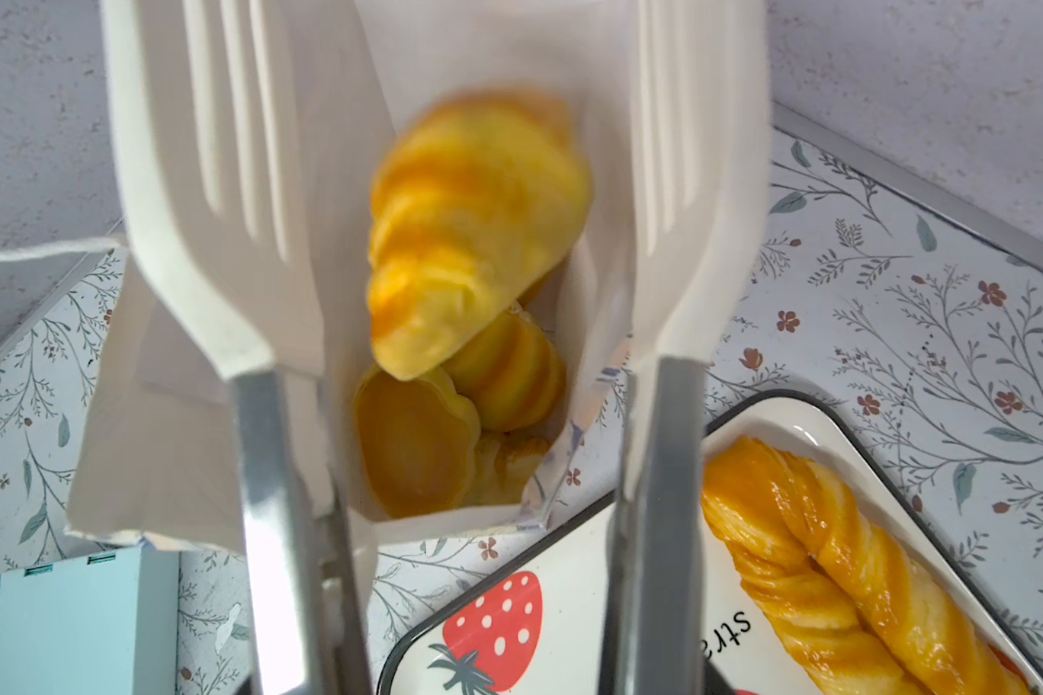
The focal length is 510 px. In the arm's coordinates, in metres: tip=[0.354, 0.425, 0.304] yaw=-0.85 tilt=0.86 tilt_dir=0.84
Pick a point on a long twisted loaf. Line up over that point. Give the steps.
Long twisted loaf: at (868, 594)
Going straight down, the gripper lands at: (533, 567)
Error right in the picture ≈ 0.196 m
Error up in the picture ≈ -0.013 m
Picture right, in the arm's axes = (cos(yaw), sin(yaw)) = (cos(-0.85), sin(-0.85)) = (0.660, -0.751)
Picture up, in the arm's axes = (-sin(yaw), cos(yaw)) = (0.751, 0.660)
Move = error right * picture right + error up * picture up = 0.196 * (0.660, -0.751) + (-0.013) * (0.751, 0.660) = (0.120, -0.156) m
New position = tip + move = (0.354, 0.425) + (0.120, -0.156) = (0.474, 0.269) m
Length of the move = sqrt(0.120^2 + (-0.156)^2) = 0.197 m
Already lined up (within 0.02 m)? 0.197 >= 0.02, so no
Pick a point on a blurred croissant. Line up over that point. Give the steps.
Blurred croissant: at (472, 223)
Going straight down, the gripper lands at: (533, 567)
Error right in the picture ≈ -0.004 m
Error up in the picture ≈ 0.091 m
Picture right, in the arm's axes = (cos(yaw), sin(yaw)) = (cos(-0.85), sin(-0.85)) = (0.660, -0.751)
Picture up, in the arm's axes = (-sin(yaw), cos(yaw)) = (0.751, 0.660)
Move = error right * picture right + error up * picture up = -0.004 * (0.660, -0.751) + 0.091 * (0.751, 0.660) = (0.066, 0.063) m
New position = tip + move = (0.354, 0.425) + (0.066, 0.063) = (0.420, 0.488) m
Length of the move = sqrt(0.066^2 + 0.063^2) = 0.091 m
Already lined up (within 0.02 m)? 0.091 >= 0.02, so no
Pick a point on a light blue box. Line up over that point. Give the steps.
Light blue box: at (77, 673)
Going straight down, the gripper lands at: (533, 567)
Error right in the picture ≈ -0.285 m
Error up in the picture ≈ -0.057 m
Picture right, in the arm's axes = (cos(yaw), sin(yaw)) = (cos(-0.85), sin(-0.85)) = (0.660, -0.751)
Picture up, in the arm's axes = (-sin(yaw), cos(yaw)) = (0.751, 0.660)
Move = error right * picture right + error up * picture up = -0.285 * (0.660, -0.751) + (-0.057) * (0.751, 0.660) = (-0.231, 0.176) m
New position = tip + move = (0.354, 0.425) + (-0.231, 0.176) = (0.123, 0.601) m
Length of the move = sqrt((-0.231)^2 + 0.176^2) = 0.290 m
Already lined up (within 0.02 m)? 0.290 >= 0.02, so no
